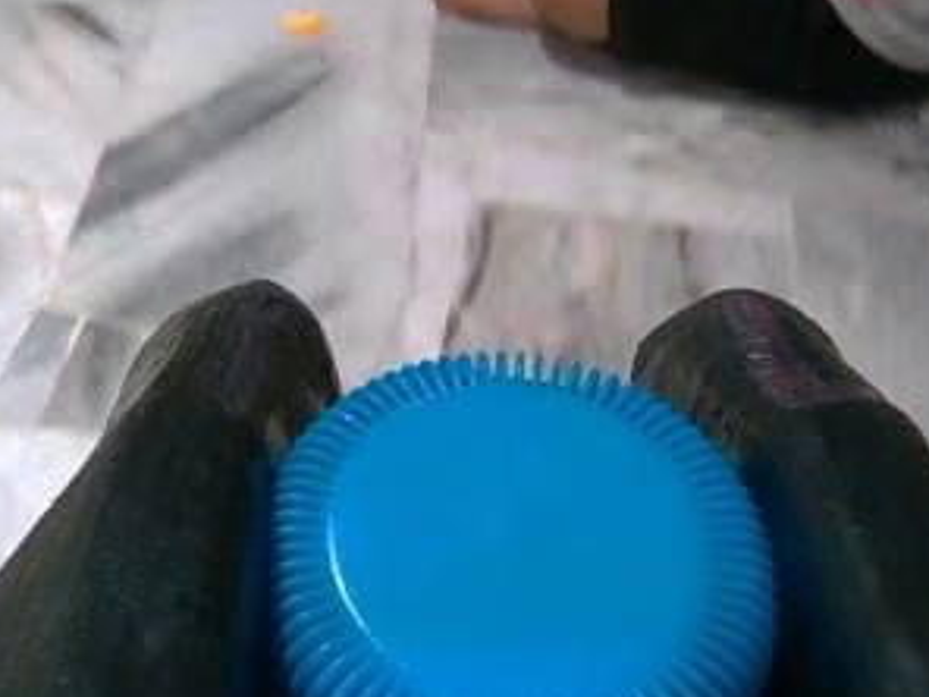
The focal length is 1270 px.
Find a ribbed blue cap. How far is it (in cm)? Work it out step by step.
Location: (528, 582)
Edge pixels: (274, 638), (770, 638)
Apparent size = 770 − 274 = 496 px
Physical size ≈ 2.6 cm
Depth = focal length × physical size ÷ apparent size = 1270 × 2.6 ÷ 496 = 6.7 cm
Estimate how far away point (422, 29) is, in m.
1.45
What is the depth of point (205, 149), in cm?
129.3
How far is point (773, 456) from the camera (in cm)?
7.1
